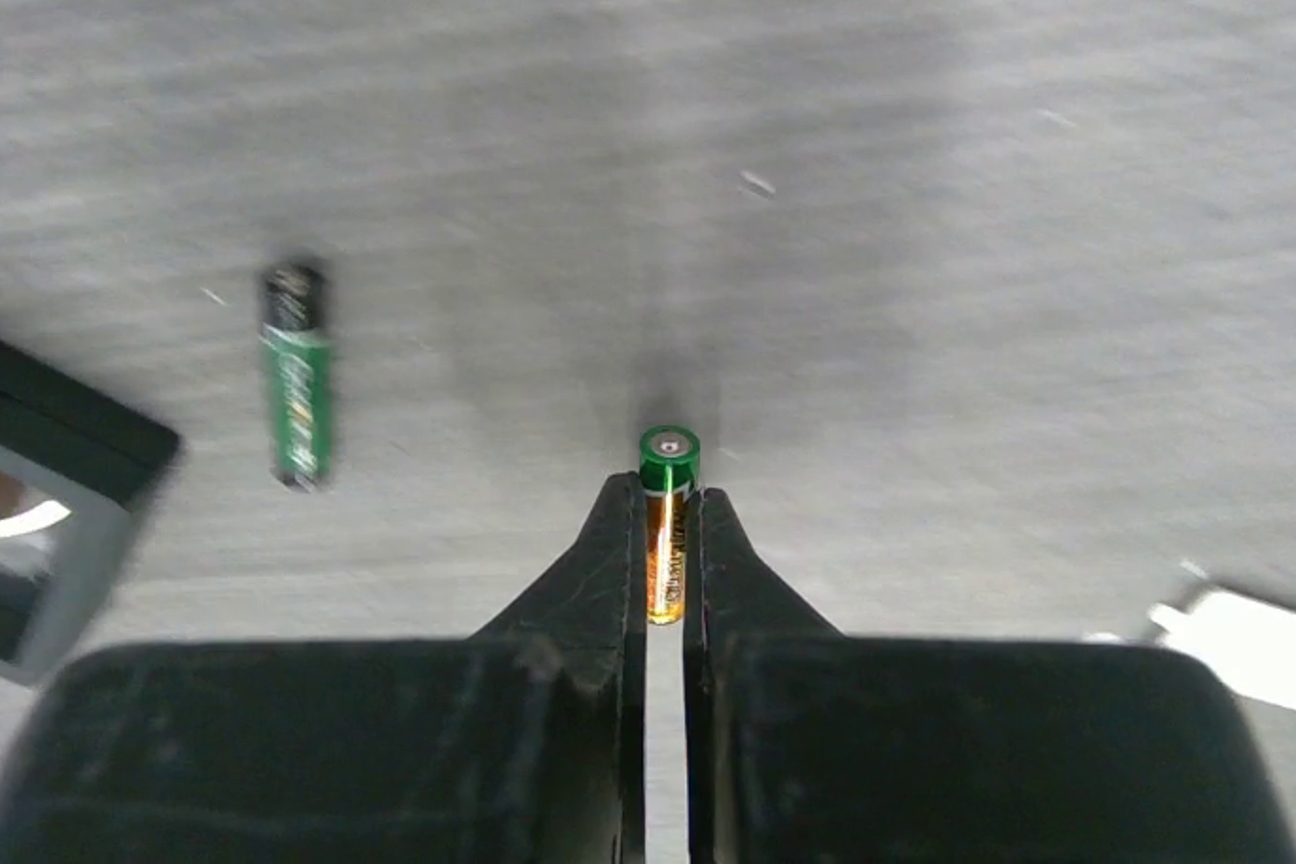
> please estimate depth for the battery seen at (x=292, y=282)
13.8 centimetres
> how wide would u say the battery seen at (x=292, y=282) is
1.1 centimetres
